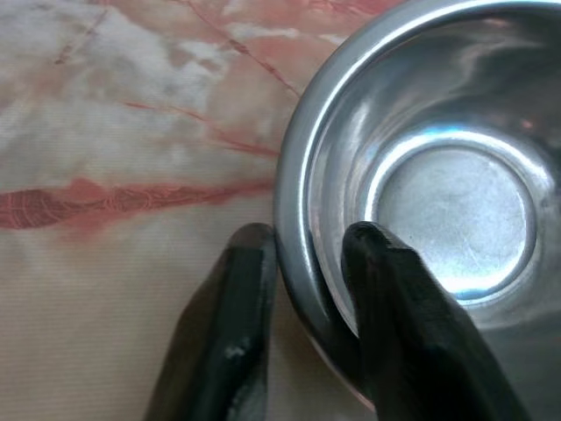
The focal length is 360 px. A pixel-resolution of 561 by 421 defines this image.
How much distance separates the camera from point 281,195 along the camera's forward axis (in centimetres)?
10.2

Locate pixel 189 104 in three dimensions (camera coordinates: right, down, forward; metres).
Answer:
(-0.042, -0.046, 0.155)

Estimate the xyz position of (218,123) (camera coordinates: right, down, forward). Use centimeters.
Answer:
(-2.8, -3.7, 15.2)

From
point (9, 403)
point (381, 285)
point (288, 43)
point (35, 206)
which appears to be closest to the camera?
point (381, 285)

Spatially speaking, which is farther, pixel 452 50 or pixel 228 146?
pixel 228 146

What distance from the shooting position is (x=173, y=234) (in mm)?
127

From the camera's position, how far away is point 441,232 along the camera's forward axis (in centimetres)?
13.5

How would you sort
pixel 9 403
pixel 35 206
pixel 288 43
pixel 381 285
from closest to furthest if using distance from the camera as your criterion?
pixel 381 285 → pixel 9 403 → pixel 35 206 → pixel 288 43

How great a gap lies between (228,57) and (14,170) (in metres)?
0.103

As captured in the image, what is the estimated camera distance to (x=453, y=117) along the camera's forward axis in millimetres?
139

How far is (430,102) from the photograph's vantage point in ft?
0.434

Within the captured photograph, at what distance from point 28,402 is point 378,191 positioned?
131 millimetres

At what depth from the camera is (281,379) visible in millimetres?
98

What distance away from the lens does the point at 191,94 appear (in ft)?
0.520

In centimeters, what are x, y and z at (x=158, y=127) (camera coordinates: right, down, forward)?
(-5.3, -3.5, 14.8)

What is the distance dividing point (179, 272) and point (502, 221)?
4.87 inches

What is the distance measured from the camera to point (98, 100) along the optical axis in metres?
0.152

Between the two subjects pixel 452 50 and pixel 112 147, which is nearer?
pixel 452 50

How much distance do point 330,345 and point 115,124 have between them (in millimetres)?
123

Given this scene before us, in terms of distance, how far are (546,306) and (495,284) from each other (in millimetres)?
17

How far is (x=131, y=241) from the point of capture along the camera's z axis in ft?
0.409

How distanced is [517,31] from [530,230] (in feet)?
0.241

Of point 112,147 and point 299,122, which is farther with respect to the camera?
point 112,147
